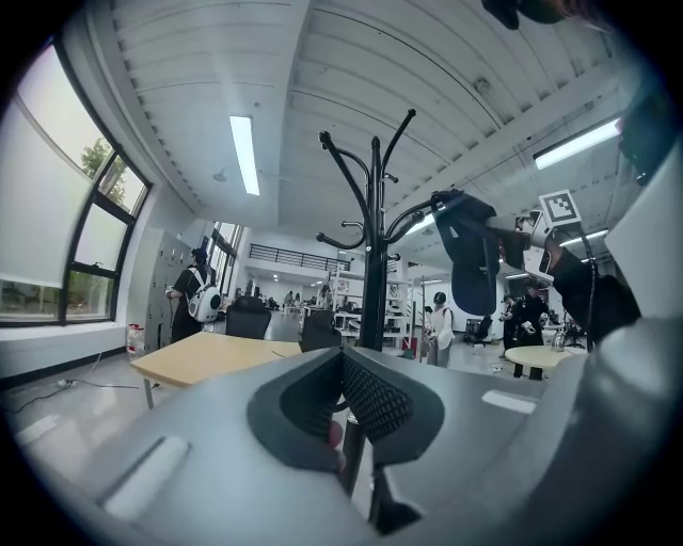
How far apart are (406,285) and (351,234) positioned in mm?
1872

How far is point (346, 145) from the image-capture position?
148.9 cm

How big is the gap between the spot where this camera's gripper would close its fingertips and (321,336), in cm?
121.1

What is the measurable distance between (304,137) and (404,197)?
1621 mm

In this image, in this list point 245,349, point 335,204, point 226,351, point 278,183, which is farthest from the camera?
point 335,204

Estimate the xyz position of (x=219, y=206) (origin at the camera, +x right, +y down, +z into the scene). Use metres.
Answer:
(-2.494, -1.341, 2.730)

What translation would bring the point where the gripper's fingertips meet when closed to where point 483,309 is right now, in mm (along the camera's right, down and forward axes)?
(314, 34, 175)

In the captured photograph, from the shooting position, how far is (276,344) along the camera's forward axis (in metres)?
1.382

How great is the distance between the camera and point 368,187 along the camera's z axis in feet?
1.275

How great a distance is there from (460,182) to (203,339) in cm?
327.7

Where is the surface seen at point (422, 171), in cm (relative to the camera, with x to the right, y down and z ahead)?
(100.8, -123.7, 167.2)

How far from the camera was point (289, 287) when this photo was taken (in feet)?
17.657

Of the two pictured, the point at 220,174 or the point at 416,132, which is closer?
the point at 416,132

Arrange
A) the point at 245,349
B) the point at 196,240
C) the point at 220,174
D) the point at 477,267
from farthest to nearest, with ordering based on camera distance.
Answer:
the point at 196,240, the point at 220,174, the point at 245,349, the point at 477,267

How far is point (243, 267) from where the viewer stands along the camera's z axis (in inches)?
188.59

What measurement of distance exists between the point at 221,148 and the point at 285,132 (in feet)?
2.977

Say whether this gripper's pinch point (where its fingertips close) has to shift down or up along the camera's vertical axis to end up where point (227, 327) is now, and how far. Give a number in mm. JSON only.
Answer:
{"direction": "down", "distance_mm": 546}

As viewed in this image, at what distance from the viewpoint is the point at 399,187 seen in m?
2.028

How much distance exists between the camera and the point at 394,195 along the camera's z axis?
2222 mm

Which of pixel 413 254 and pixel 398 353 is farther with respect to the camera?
pixel 413 254

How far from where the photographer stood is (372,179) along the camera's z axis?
38.7cm

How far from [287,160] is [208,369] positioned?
2.224 meters

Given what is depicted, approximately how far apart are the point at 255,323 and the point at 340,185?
2107mm

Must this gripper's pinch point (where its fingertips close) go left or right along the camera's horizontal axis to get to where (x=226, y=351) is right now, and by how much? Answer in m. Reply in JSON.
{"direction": "left", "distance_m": 0.836}

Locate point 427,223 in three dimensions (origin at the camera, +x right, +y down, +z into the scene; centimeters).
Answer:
(128.5, -70.6, 215.4)

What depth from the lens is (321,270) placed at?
5.024m

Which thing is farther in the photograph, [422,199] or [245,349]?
[422,199]
